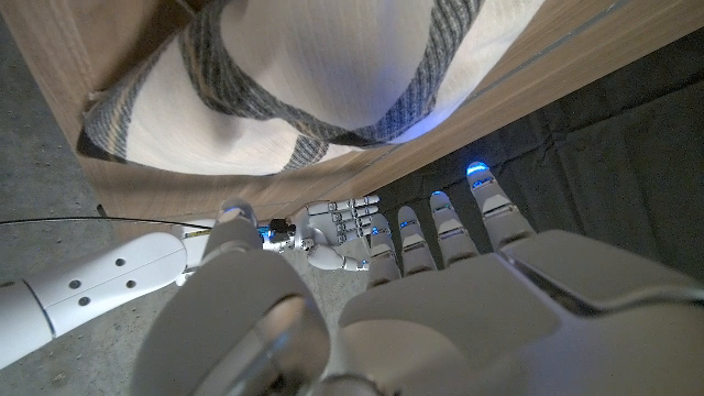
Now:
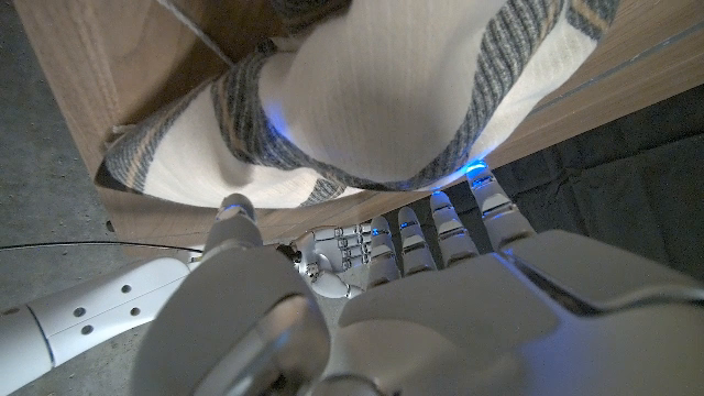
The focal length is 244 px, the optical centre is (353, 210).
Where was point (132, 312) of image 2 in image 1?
[128, 285]
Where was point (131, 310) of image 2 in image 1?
[127, 283]
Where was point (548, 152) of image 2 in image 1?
[534, 115]
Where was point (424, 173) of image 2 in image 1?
[390, 115]
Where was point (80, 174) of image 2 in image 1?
[66, 162]
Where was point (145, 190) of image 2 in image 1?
[128, 156]
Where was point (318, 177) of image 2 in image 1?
[296, 135]
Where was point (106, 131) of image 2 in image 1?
[82, 99]
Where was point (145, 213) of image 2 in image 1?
[134, 192]
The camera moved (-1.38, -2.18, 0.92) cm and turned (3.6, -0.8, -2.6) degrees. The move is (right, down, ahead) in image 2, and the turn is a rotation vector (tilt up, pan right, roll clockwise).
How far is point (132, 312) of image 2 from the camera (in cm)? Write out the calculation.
Match in image 1: (128, 285)
Lens distortion: small, but non-square pixels can throw off triangulation
Estimated depth ≈ 28.1 cm
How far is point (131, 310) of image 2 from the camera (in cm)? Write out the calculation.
Match in image 1: (127, 283)
Lens distortion: small, but non-square pixels can throw off triangulation
Estimated depth ≈ 27.9 cm
